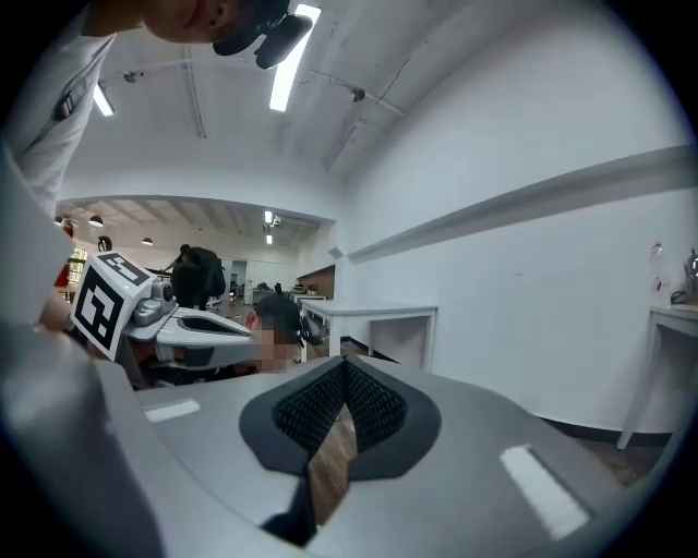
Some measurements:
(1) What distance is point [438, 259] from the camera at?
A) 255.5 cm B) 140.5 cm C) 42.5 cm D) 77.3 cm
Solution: B
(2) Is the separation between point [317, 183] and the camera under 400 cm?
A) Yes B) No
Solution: A
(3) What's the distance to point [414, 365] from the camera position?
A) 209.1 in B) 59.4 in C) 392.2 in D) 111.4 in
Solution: B
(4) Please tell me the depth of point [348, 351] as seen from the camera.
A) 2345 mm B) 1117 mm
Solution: A
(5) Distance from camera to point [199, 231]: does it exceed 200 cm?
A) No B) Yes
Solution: B
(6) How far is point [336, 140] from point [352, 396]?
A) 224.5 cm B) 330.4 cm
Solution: B
